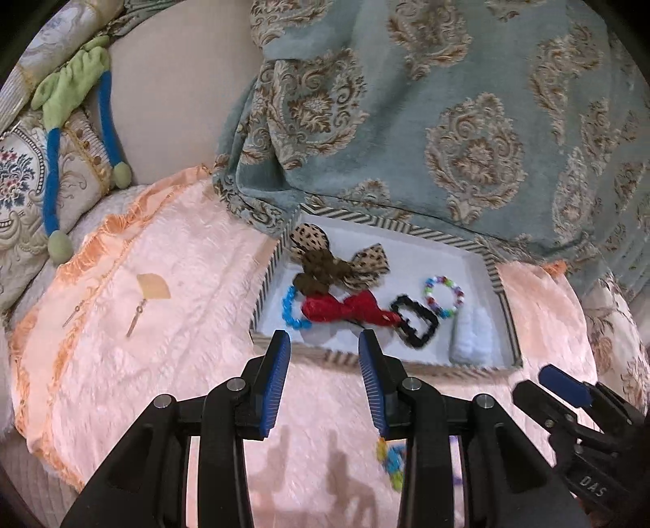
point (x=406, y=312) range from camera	12 inches
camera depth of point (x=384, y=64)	11 inches
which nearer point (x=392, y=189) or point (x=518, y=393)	Point (x=518, y=393)
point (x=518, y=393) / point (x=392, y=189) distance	14 inches
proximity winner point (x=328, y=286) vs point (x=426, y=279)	Point (x=328, y=286)
